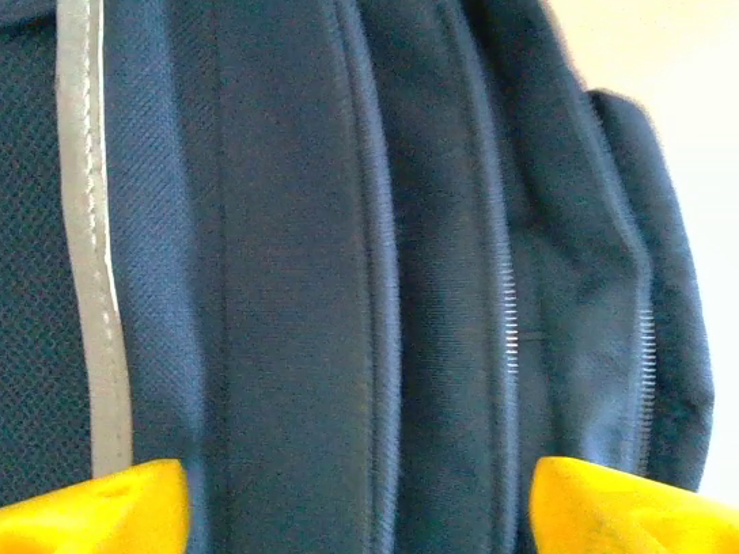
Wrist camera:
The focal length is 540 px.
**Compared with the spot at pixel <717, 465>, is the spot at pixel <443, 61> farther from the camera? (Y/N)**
N

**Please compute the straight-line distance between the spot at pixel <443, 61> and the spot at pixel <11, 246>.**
9.9cm

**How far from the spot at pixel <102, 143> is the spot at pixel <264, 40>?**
3.8cm

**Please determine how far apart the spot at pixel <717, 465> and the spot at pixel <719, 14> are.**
17.3cm

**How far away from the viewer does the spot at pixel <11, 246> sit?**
10.6cm

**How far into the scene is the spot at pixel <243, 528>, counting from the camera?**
9.8cm

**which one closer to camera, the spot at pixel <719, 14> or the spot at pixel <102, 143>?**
The spot at pixel <102, 143>

